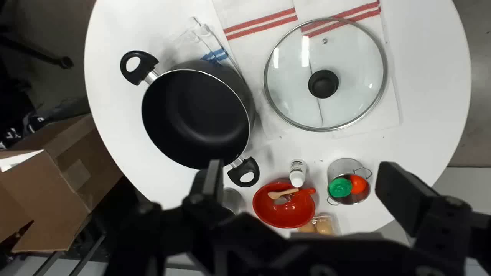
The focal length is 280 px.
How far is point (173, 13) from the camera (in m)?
0.592
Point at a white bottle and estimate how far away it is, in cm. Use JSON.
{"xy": [299, 165], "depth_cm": 70.6}
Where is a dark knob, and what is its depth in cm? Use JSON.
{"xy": [323, 81], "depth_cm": 55.5}
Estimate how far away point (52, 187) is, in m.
1.206
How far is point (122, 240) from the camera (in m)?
0.091
